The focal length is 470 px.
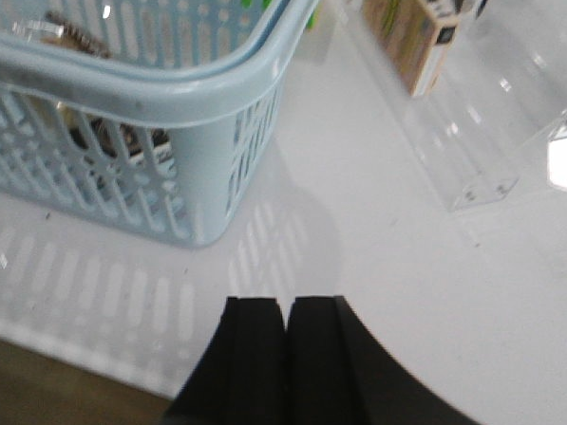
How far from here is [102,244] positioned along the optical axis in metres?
0.374

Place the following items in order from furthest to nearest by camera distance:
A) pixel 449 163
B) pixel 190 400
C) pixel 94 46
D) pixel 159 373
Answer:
pixel 449 163 > pixel 94 46 > pixel 159 373 > pixel 190 400

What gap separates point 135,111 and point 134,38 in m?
0.274

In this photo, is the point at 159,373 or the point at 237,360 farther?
the point at 159,373

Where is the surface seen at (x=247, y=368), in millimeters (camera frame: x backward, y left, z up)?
(-85, 7, -28)

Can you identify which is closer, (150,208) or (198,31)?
(150,208)

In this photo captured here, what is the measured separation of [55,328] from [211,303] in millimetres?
110

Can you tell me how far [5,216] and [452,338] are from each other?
0.364m

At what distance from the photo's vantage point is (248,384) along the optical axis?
0.081 metres

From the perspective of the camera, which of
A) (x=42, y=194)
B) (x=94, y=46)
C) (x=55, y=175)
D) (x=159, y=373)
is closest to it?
(x=159, y=373)

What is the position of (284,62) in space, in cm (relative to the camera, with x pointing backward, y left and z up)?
(-24.5, 0.0, 7.9)

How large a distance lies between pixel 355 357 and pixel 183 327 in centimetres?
27.3

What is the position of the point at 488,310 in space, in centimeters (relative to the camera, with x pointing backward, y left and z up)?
(-36.5, -15.7, -7.5)

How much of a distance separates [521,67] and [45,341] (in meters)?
0.519

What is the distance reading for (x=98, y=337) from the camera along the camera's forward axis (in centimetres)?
33.2

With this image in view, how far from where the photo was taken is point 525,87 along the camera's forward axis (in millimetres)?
517

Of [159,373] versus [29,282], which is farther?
[29,282]

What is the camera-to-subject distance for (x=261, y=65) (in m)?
0.223

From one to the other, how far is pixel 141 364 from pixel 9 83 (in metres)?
0.198

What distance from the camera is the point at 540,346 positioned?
1.149ft

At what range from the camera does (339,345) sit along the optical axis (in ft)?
0.312

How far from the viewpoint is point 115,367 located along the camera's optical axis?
12.64 inches

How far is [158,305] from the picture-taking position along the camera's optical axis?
0.348 meters
